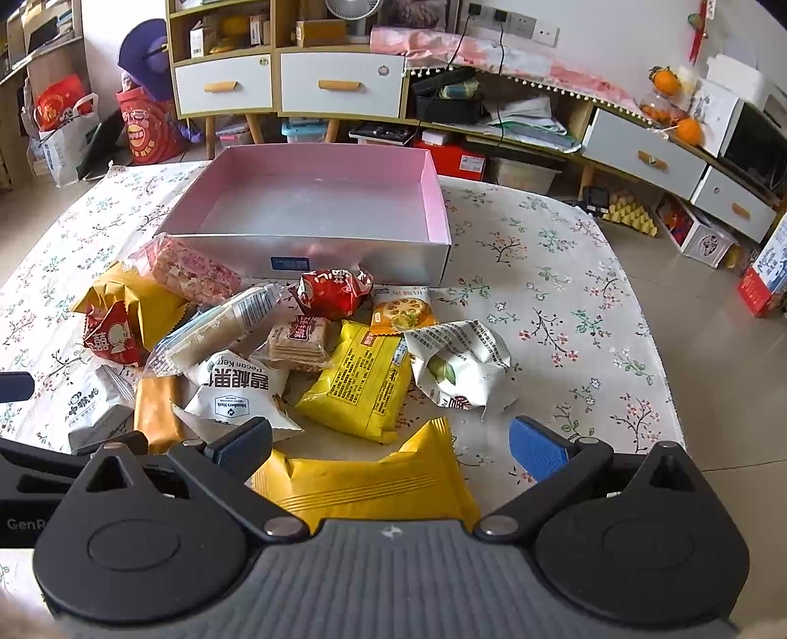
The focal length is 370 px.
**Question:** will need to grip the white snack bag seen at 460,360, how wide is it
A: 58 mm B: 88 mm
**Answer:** A

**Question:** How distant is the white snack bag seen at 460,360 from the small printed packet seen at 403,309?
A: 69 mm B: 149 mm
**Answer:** A

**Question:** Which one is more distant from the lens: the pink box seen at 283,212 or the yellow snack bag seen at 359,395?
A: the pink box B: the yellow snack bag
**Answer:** A

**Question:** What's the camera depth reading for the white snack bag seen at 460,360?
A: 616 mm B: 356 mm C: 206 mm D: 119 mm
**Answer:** C

